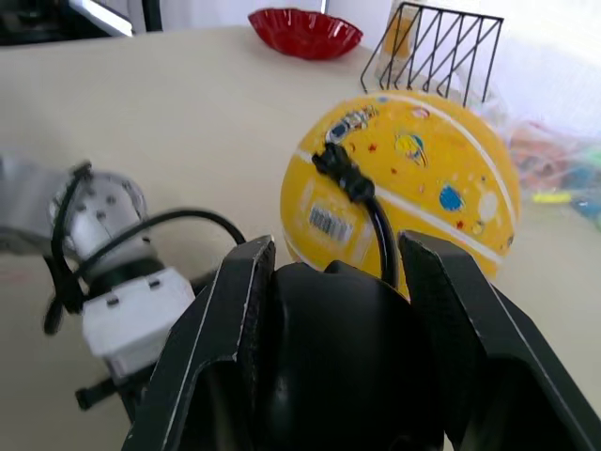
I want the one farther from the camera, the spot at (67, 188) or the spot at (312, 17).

The spot at (312, 17)

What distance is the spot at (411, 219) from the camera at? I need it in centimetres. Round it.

~21 cm

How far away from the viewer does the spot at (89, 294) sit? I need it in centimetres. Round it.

~23 cm

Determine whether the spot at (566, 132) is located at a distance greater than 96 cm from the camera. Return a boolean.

False

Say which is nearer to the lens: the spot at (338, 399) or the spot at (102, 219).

The spot at (338, 399)

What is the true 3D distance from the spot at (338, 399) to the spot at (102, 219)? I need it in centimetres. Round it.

~22 cm

